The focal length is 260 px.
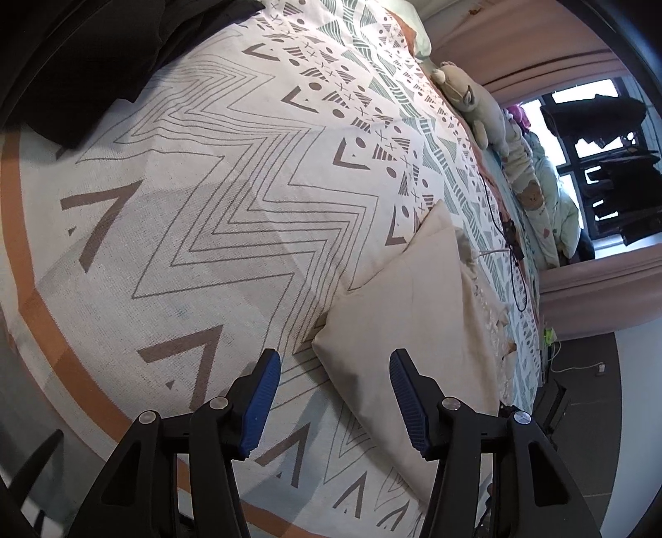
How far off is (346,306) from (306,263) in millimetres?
37

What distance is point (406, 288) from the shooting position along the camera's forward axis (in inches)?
7.55

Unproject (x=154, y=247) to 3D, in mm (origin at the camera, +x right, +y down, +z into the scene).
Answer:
(-81, -18, 95)

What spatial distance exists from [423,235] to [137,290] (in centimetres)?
26.1

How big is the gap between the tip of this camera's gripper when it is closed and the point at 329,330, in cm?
1.8

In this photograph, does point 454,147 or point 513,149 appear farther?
point 513,149

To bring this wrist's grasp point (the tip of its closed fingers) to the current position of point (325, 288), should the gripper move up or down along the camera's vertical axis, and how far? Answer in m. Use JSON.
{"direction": "up", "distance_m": 0.034}

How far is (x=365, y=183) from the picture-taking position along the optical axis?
21.3cm

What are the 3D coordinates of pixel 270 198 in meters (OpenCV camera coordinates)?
(-0.038, -0.053, 0.144)

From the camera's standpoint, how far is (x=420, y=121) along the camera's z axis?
399 mm

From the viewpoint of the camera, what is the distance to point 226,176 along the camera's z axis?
124 millimetres

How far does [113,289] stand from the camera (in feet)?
0.259

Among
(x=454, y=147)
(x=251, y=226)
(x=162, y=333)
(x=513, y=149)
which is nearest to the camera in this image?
(x=162, y=333)

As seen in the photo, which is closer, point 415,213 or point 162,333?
point 162,333

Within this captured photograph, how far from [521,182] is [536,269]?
592mm

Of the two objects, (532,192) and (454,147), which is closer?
(454,147)

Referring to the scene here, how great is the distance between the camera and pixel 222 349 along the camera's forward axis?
0.117 metres

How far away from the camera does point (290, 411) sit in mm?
137

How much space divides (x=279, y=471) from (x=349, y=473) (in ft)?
0.209

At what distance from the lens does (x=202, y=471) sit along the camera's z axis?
0.046 m

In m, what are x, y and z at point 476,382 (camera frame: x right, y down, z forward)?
(0.188, 0.124, 0.277)

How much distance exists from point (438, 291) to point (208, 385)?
19.5cm

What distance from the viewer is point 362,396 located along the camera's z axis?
15.4 cm

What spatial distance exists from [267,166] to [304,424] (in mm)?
165

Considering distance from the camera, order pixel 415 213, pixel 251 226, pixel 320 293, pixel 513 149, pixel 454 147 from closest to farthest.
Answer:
pixel 251 226, pixel 320 293, pixel 415 213, pixel 454 147, pixel 513 149

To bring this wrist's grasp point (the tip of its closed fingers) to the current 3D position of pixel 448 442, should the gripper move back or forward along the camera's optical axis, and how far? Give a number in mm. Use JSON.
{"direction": "back", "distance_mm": 71}

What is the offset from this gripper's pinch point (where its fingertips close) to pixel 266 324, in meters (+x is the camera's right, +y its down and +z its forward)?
(-0.036, -0.014, 0.006)
